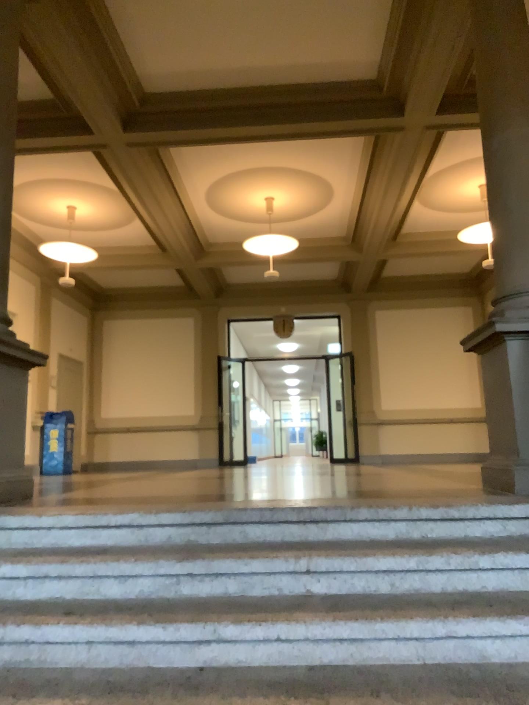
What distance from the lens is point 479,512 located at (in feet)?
8.60

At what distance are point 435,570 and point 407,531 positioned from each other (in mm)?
270

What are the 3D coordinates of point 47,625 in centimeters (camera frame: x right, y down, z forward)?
(-75, 97, 205)

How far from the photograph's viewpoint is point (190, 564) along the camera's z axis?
7.99 feet

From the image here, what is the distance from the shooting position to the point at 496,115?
3477mm

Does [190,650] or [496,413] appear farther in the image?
[496,413]

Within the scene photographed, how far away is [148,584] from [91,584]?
23cm

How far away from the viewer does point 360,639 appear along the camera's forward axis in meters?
1.98

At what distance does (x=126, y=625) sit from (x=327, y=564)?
31.3 inches

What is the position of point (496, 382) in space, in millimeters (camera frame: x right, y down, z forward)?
(1347, 220, 3426)

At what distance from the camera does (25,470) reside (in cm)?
348

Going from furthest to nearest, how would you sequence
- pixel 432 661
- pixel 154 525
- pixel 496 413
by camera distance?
pixel 496 413
pixel 154 525
pixel 432 661

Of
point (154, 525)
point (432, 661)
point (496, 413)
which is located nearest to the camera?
point (432, 661)

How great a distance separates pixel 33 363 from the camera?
3666 mm

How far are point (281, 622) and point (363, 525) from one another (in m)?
0.67

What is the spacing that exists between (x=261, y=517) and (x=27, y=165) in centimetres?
318

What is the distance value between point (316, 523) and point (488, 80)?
282cm

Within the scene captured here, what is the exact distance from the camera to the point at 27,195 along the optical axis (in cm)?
455

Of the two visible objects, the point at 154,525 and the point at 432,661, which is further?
the point at 154,525

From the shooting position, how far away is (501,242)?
3.32 m

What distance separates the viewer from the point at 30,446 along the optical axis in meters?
3.56

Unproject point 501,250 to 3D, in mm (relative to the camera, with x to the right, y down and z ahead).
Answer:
(1335, -529, 3318)
